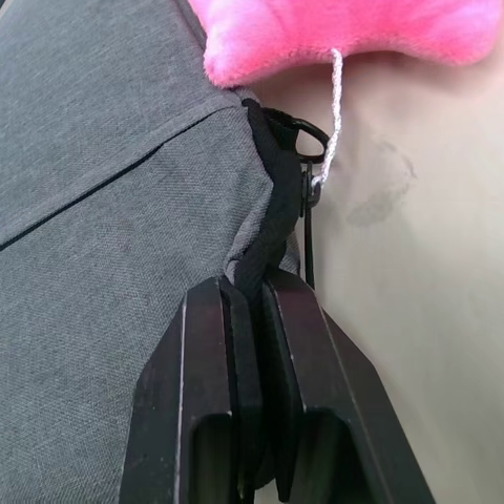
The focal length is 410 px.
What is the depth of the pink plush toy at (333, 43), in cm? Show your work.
Physical size ~ 8.0 cm
Opposite edges: (207, 43), (492, 43)
Size in the image = 492 - 207 = 285 px
Depth = focal length * physical size / size in the image = 410 * 8.0 / 285 = 11.5 cm
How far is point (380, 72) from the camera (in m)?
0.13
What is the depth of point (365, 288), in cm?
11.6
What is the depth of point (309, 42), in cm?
11.5
